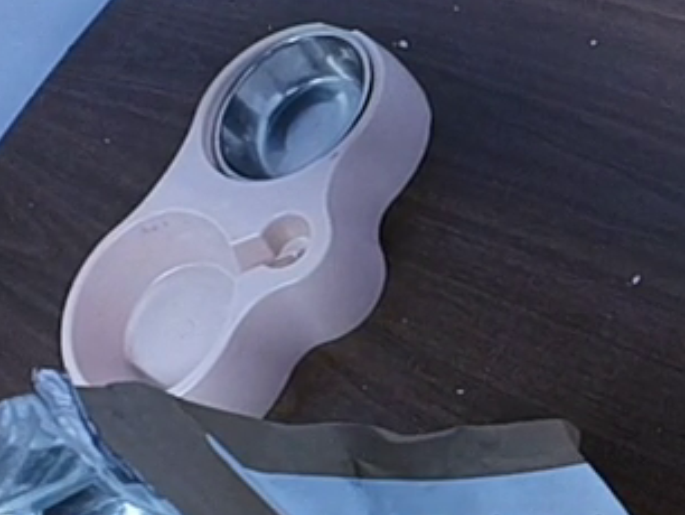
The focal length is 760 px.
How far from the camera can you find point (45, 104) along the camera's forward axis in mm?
685

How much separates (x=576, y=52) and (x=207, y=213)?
261mm

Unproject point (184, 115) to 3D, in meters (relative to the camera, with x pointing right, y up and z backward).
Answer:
(-0.128, 0.111, -0.593)

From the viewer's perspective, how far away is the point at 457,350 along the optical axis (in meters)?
0.41

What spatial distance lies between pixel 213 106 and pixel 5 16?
1.148ft

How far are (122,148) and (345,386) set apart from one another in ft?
0.99

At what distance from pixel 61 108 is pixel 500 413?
1.634 ft

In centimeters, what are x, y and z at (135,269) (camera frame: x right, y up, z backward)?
(-13.7, -0.8, -49.2)

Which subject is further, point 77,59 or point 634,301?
point 77,59

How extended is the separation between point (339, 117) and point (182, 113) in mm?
153

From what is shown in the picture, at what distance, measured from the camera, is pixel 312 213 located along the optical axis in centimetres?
42.7

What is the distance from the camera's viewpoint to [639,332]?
373 millimetres

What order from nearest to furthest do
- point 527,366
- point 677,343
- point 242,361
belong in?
point 677,343, point 527,366, point 242,361

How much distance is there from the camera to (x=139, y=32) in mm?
678

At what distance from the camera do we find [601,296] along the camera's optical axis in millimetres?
392

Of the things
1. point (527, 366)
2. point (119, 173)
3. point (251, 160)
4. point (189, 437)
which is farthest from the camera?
point (119, 173)

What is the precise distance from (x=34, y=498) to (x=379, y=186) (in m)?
0.36

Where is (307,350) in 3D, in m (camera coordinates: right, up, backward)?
(-0.021, -0.054, -0.444)

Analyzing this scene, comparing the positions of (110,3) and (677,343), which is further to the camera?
(110,3)

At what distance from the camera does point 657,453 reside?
34.2 cm

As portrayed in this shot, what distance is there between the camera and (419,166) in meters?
0.48

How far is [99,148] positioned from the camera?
616 mm

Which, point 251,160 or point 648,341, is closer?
point 648,341
